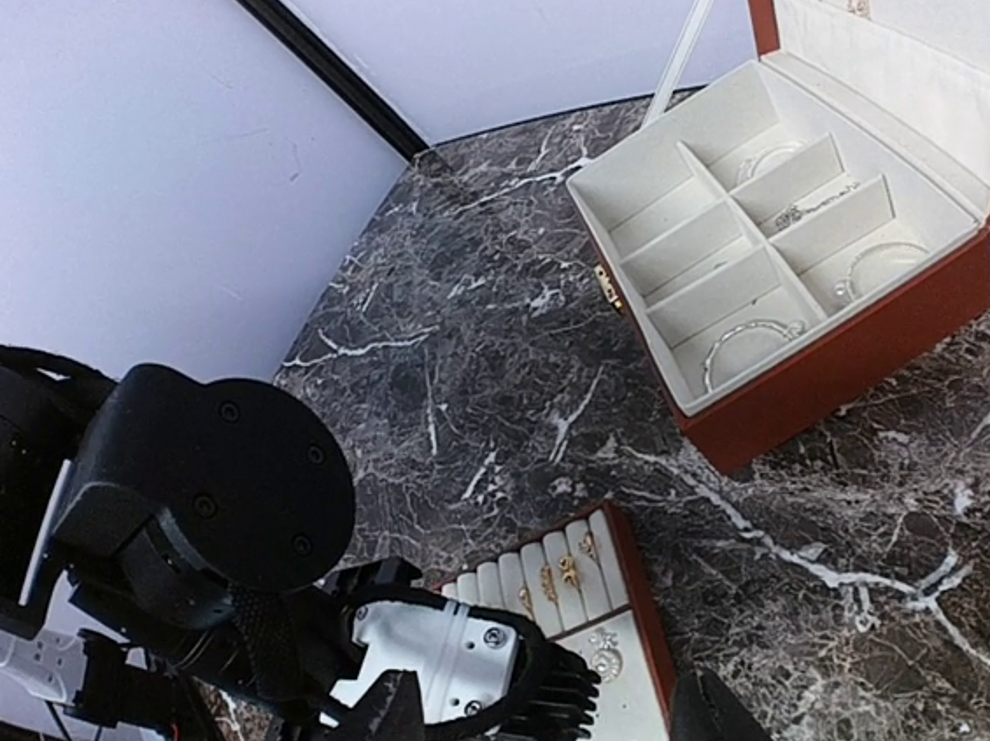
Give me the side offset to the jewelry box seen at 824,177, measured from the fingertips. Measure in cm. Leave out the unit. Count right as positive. 17.8
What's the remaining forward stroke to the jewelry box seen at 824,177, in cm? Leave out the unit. 30.4
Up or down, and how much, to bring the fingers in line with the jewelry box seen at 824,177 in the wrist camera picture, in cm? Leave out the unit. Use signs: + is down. -6.6
